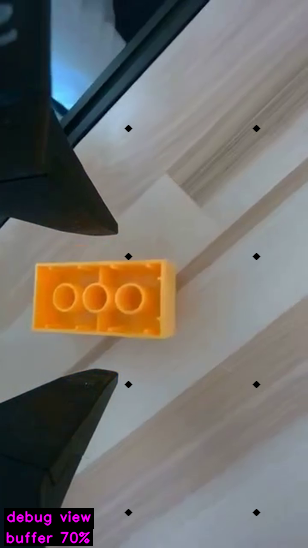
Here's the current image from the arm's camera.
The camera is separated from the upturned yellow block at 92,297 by 11.5cm.
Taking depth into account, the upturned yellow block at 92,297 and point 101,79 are 12.7cm apart.
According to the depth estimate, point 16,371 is 15.8cm from the camera.
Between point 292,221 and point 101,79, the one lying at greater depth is point 101,79.
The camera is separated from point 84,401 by 8.3cm.
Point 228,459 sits 11.6cm from the camera.
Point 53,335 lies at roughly 15.1cm from the camera.
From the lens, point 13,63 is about 3.6cm away.
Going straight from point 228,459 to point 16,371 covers 12.0cm.
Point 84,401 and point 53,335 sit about 7.7cm from each other.
